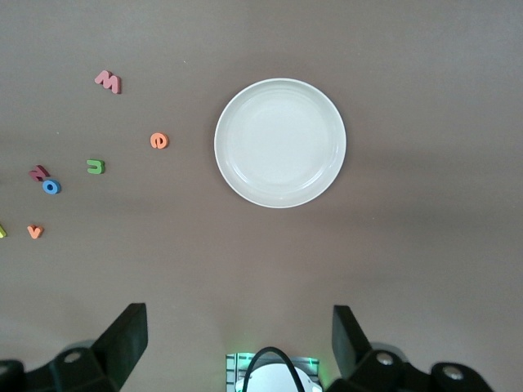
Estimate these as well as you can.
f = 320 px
Q: What side-to-side motion aligns the claw with the beige plate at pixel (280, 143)?
A: 0.041 m right, roughly.
Q: How much more forward travel do the fingers need to be level with the beige plate?
A: Roughly 0.347 m ahead of the tips.
Q: Figure out if the end effector must move up or down in its own image frame to point at the beige plate.
A: Up, in the camera frame.
